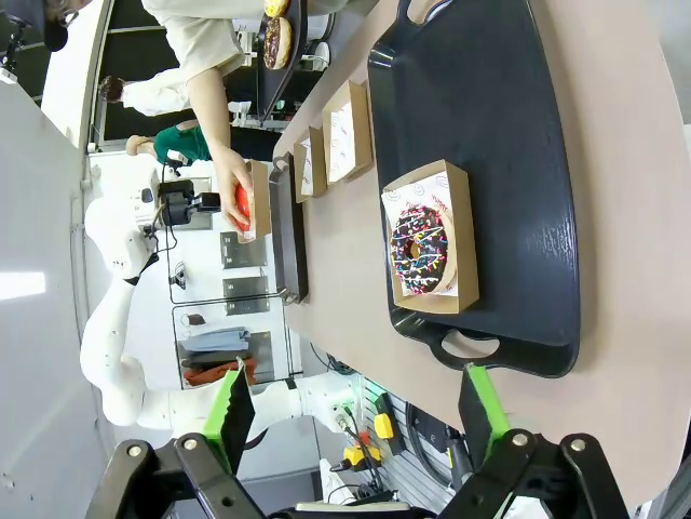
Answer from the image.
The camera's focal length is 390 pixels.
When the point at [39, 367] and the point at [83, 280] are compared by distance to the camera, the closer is the point at [39, 367].
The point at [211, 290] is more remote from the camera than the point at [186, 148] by 1.68 m.
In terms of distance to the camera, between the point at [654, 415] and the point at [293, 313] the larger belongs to the point at [293, 313].
